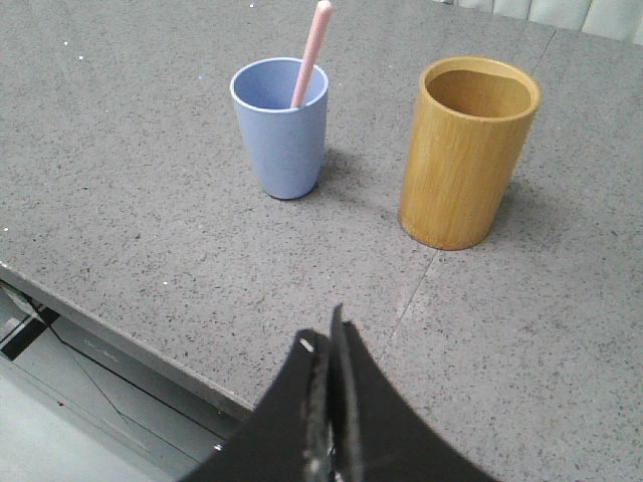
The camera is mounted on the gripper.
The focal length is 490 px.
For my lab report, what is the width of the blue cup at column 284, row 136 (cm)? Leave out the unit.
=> 6.8
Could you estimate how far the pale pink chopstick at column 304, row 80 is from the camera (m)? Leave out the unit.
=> 0.341
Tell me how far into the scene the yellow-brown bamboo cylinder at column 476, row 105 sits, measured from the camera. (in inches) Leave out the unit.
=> 15.1
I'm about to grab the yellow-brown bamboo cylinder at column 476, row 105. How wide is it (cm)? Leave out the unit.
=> 7.7
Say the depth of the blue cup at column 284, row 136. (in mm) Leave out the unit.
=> 384
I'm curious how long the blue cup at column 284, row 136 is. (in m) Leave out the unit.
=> 0.120
